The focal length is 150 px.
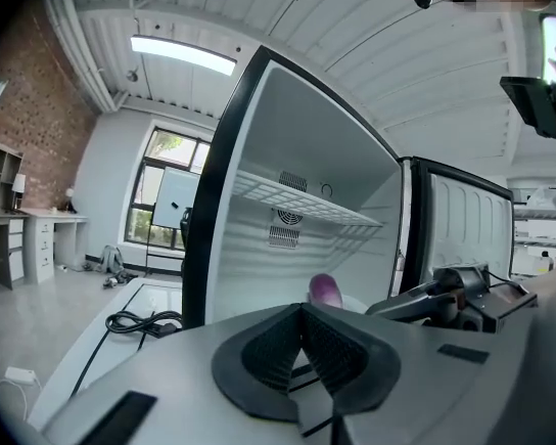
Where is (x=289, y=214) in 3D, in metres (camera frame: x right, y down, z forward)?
(0.030, -0.022, 0.402)

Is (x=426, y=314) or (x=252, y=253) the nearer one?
(x=426, y=314)

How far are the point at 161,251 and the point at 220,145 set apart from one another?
116.91 inches

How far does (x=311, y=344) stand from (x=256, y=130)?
32.7 cm

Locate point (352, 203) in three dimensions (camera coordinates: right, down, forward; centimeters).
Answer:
(22.5, -6.1, 43.7)

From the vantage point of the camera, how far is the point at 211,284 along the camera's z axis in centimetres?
13.2

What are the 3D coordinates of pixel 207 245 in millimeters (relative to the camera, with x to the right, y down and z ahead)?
(-62, 19, 132)

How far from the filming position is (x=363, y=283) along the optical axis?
35.5 cm

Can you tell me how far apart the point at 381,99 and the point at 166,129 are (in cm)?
360.9

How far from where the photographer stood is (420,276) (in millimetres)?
245

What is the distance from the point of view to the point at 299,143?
0.314 metres

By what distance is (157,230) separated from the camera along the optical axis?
2.300m

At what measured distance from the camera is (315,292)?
0.713 ft

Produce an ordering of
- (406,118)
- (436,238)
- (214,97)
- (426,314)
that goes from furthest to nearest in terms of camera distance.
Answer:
(214,97) → (406,118) → (436,238) → (426,314)

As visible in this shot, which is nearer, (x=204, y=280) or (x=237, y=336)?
(x=237, y=336)

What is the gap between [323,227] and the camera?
18.42 inches

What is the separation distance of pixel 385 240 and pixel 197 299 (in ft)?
1.297

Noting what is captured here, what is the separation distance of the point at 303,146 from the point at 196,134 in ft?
10.372

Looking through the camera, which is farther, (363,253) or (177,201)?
(177,201)

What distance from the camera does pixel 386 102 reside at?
1471 millimetres

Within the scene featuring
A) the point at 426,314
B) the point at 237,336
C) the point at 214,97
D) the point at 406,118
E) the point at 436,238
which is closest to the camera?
the point at 237,336

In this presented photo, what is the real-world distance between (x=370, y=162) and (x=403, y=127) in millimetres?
2573

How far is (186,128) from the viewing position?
8.018 ft
